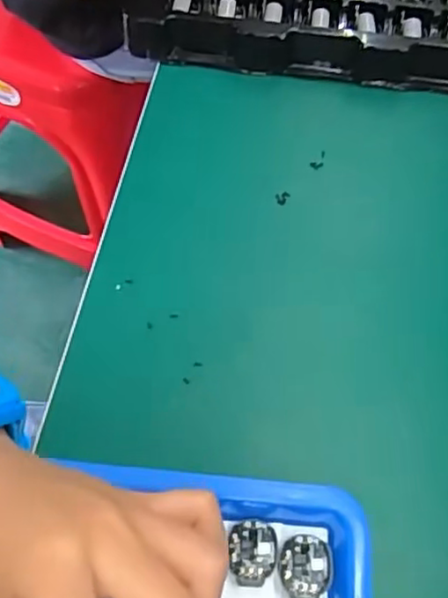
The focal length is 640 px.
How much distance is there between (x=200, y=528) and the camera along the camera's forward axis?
0.23 metres

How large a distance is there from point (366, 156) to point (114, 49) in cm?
35.6

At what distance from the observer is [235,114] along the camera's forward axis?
446 millimetres

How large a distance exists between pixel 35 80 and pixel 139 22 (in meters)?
0.39

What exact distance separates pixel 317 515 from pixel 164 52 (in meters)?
0.32

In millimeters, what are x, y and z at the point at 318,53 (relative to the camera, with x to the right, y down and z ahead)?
(66, -172, 435)

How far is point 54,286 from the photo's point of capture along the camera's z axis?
3.736ft

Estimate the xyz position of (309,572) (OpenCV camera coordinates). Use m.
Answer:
(0.041, 0.128, 0.310)

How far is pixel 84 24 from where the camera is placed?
0.63 meters

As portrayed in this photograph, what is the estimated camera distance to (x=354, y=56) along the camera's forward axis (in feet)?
1.41

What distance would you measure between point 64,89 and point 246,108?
410mm

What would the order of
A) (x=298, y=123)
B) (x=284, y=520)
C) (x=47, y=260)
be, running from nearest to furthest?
(x=284, y=520) → (x=298, y=123) → (x=47, y=260)

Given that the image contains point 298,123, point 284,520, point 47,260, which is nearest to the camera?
point 284,520

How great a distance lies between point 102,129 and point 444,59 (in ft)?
1.59

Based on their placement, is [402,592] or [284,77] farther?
[284,77]

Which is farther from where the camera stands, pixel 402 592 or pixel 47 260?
pixel 47 260

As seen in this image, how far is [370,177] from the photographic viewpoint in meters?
0.41

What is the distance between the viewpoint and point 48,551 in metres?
0.20

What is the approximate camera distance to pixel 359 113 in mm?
427

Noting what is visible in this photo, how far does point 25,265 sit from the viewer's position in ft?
3.81

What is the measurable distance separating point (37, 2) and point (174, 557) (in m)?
0.60

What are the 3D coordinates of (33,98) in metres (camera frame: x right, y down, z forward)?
(-0.236, -0.250, 0.791)
